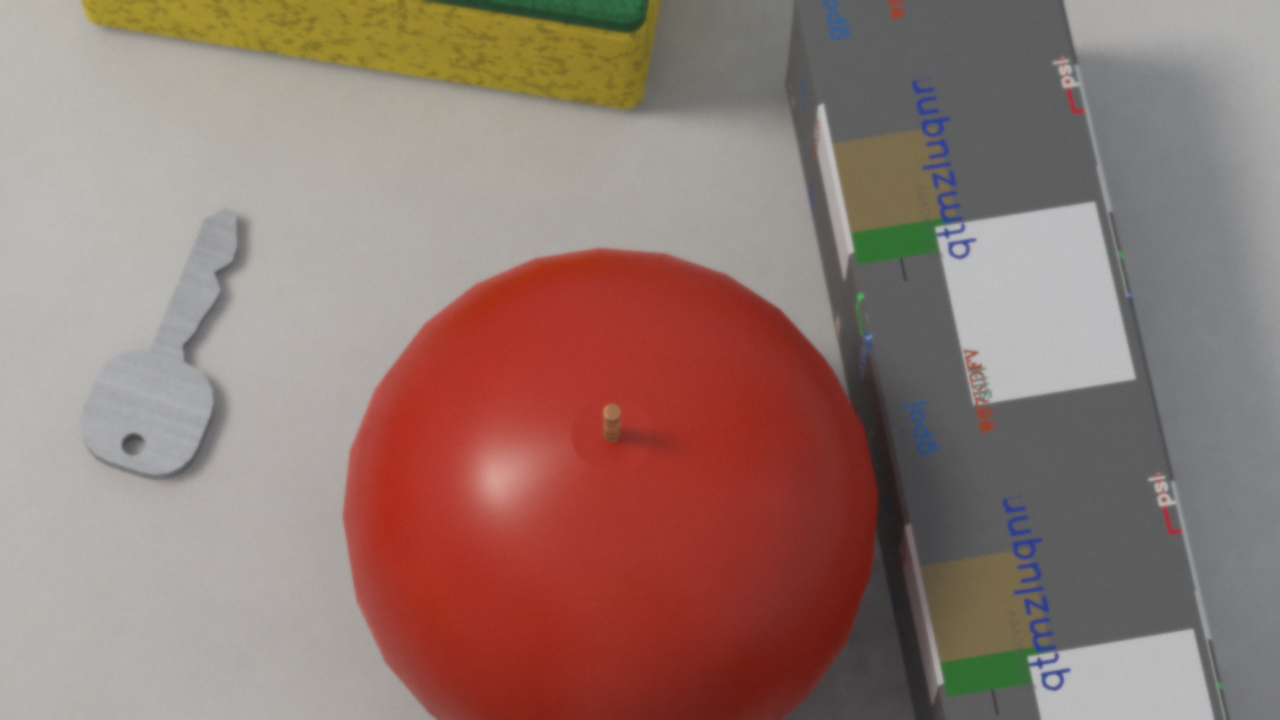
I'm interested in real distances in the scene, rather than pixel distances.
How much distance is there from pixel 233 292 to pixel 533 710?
0.382 ft

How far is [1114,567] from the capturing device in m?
0.658

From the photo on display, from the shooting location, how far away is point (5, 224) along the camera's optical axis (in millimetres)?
717

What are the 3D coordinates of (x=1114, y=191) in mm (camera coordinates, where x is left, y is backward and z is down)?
(-81, -721, -29)

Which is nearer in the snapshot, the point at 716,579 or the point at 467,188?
the point at 716,579

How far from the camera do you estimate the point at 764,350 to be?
2.093 feet

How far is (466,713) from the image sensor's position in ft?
2.099

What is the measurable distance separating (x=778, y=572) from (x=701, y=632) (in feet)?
0.049

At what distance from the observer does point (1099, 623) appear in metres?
0.655

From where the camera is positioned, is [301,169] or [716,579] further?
[301,169]

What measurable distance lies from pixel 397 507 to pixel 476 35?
0.105 m

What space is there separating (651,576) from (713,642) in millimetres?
15

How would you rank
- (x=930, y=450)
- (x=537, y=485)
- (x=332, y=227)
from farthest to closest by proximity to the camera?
(x=332, y=227) → (x=930, y=450) → (x=537, y=485)

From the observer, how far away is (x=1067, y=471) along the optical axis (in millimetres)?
663

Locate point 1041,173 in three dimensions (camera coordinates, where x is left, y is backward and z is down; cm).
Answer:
(-6.5, -68.1, -3.0)

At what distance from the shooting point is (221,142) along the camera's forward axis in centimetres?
72.2

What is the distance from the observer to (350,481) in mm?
651

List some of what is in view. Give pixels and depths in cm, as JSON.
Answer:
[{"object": "key", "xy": [161, 374], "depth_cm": 70.4}]
